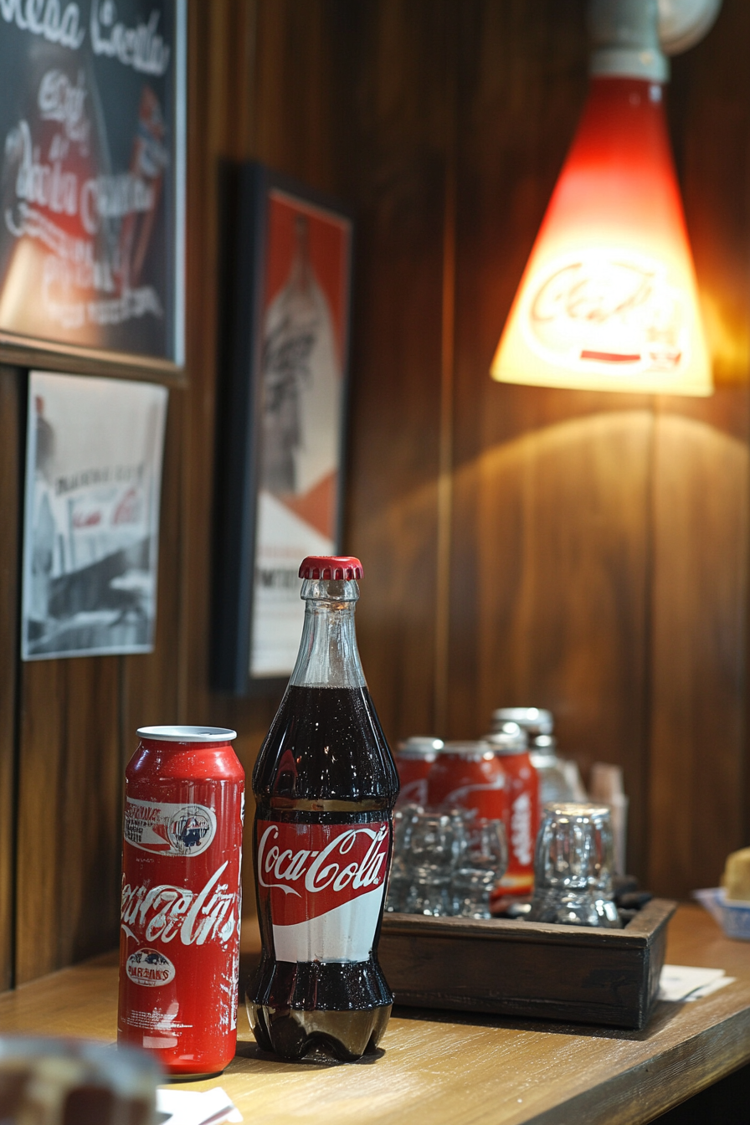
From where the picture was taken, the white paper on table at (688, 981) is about 1.360 m away.
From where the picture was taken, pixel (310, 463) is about 1.689 m away.
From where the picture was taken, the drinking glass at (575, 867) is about 1.299 m away.
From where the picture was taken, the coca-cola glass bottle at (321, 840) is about 1.154 m away.
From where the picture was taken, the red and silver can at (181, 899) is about 1.117 m away.
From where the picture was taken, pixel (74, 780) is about 1.414 m away.
